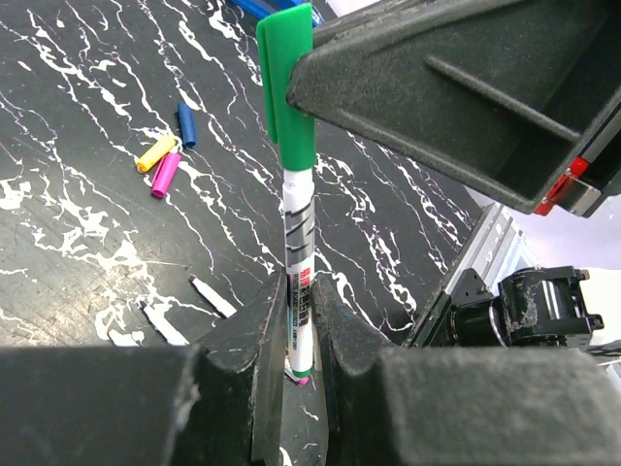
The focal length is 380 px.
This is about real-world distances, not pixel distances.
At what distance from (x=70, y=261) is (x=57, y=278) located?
0.56 inches

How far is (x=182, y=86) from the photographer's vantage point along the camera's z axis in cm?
37.8

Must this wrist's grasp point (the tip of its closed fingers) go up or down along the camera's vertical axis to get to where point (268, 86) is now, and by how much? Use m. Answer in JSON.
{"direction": "up", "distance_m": 0.057}

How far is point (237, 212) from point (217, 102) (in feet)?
0.411

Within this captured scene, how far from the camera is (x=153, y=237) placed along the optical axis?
307 millimetres

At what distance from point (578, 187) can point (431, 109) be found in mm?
52

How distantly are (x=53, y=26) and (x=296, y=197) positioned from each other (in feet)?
1.124

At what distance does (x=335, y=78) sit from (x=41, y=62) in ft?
1.074

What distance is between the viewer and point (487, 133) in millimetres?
112

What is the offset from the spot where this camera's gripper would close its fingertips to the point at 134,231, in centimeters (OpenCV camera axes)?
(-13.2, -2.2, 15.1)

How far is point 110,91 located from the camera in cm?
33.2

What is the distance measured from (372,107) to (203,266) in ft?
0.830

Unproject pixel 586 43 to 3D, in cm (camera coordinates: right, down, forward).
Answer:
(7.8, -5.3, 10.4)

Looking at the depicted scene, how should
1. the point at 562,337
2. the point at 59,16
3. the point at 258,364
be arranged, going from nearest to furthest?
1. the point at 258,364
2. the point at 59,16
3. the point at 562,337

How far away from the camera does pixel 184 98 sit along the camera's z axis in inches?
14.75

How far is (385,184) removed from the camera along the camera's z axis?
1.652 ft

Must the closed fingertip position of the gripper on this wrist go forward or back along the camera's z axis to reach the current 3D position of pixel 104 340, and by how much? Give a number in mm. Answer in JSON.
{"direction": "forward", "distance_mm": 112}

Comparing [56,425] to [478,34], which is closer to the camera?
[56,425]

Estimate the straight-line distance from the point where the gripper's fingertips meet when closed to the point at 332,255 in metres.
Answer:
0.258

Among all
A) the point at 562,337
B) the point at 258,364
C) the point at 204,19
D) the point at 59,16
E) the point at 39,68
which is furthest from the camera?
the point at 204,19

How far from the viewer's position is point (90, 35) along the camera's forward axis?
1.122ft

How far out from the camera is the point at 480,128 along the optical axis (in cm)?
11.0

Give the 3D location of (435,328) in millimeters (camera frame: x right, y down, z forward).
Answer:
(154, 109, 445)

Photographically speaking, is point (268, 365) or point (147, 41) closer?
point (268, 365)

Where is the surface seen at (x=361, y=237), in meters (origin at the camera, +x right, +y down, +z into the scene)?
(0.067, 0.002, 0.442)

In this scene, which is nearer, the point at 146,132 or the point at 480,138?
the point at 480,138

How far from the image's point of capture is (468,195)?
2.022 feet
